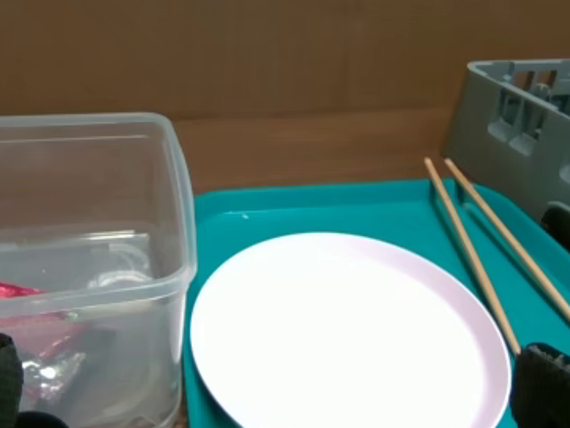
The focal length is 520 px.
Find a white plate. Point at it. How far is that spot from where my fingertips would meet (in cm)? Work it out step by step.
Where the fingertips would meet: at (264, 363), depth: about 9.5 cm
White plate: at (353, 362), depth: about 30.7 cm
Ahead = object depth - fingertip depth = 30.7 - 9.5 = 21.2 cm
Right of the fingertips: about 5.1 cm
Down from the fingertips: about 7.4 cm
Total distance = sqrt(ahead^2 + right^2 + down^2) = sqrt(21.2^2 + 5.1^2 + 7.4^2) = 23.0 cm
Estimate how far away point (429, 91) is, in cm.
69.6
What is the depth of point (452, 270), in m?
0.395
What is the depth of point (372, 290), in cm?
35.9
